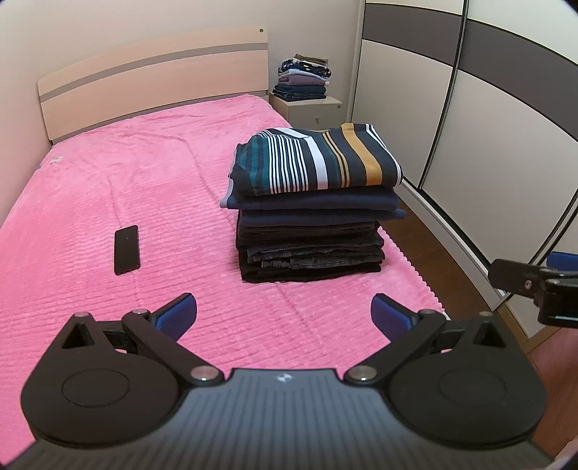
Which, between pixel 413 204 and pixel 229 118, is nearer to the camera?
pixel 229 118

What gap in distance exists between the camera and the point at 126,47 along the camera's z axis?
1057mm

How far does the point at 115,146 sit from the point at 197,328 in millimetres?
1139

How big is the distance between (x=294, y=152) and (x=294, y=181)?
84 mm

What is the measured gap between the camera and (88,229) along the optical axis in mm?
754

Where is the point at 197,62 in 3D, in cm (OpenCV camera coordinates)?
(-56.1, -109.0, 132.9)

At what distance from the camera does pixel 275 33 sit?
1394 mm

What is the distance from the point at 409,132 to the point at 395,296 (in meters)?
1.41

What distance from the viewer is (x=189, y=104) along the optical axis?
1.50 metres

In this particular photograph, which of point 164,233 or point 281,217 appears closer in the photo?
point 281,217

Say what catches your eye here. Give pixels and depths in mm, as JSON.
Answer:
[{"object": "phone", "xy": [126, 249], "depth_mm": 703}, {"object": "pale headboard", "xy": [151, 79], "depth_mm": 1274}, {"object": "bed", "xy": [108, 173], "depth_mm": 975}]

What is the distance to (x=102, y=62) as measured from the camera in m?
1.03

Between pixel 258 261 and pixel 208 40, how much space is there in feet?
4.80

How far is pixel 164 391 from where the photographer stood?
5.1 cm

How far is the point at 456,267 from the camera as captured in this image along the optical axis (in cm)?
145.7

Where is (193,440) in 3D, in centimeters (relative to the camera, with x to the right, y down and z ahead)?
(-1.9, 3.9, 3.9)

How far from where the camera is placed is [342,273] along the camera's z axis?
2.231ft
